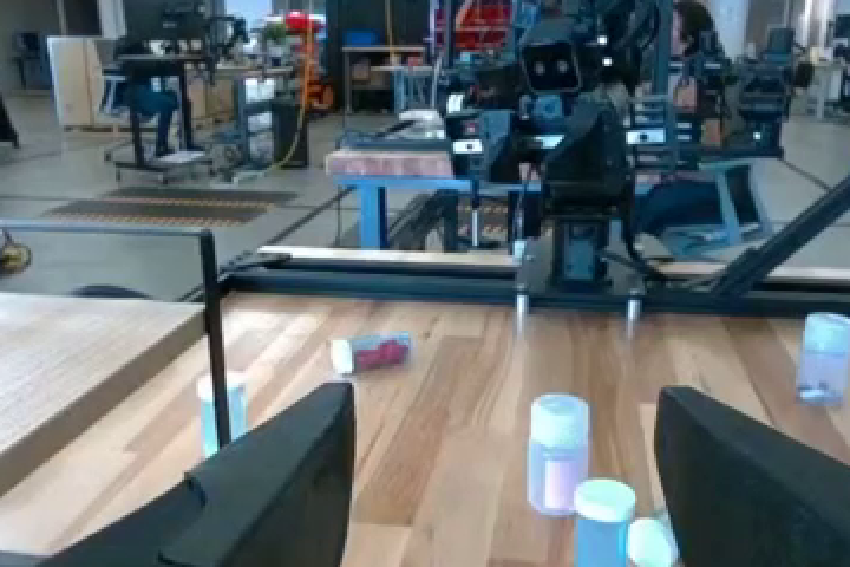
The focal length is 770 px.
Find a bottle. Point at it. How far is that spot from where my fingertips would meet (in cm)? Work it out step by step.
Where the fingertips would meet: at (522, 423), depth ≈ 11.0 cm
Bottle: at (558, 412), depth ≈ 41.8 cm
Forward = object depth − fingertip depth = 41.8 − 11.0 = 30.8 cm
Right of the fingertips ≈ 4.8 cm
Down from the fingertips ≈ 4.8 cm
Straight-line distance = √(forward² + right² + down²) = √(30.8² + 4.8² + 4.8²) = 31.5 cm
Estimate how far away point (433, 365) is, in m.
0.63
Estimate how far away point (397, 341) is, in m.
0.64
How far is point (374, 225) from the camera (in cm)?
186.5
